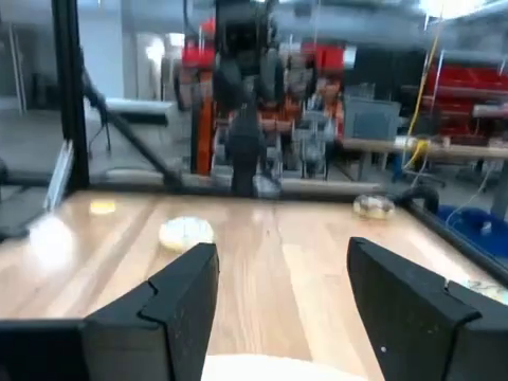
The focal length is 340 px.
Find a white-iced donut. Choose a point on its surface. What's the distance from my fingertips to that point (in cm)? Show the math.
Where the fingertips would meet: at (284, 251), depth ≈ 10.9 cm
White-iced donut: at (185, 230), depth ≈ 50.5 cm
Ahead = object depth - fingertip depth = 50.5 - 10.9 = 39.6 cm
Right of the fingertips ≈ -10.8 cm
Down from the fingertips ≈ 3.6 cm
Distance = √(ahead² + right² + down²) = √(39.6² + (-10.8)² + 3.6²) = 41.2 cm
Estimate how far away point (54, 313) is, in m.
0.353
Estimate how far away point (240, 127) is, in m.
0.702
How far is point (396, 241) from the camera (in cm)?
58.4
